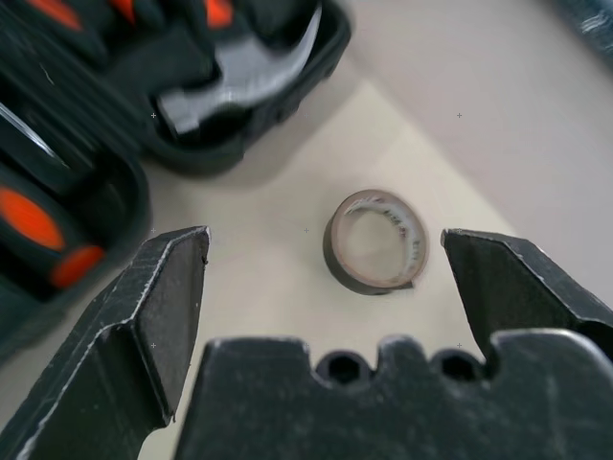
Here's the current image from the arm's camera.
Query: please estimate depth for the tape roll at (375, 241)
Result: 18.5 centimeters
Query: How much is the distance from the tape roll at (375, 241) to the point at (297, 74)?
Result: 9.1 centimeters
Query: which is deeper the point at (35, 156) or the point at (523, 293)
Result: the point at (35, 156)
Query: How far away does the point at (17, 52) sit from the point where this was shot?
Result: 16.4 centimeters
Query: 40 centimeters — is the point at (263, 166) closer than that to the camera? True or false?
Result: true
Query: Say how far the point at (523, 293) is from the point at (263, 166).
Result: 14.3 centimeters
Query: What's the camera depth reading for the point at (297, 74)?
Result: 18.8 centimeters
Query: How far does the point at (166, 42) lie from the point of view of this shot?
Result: 18.2 centimeters
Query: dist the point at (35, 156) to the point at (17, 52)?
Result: 4.9 centimeters
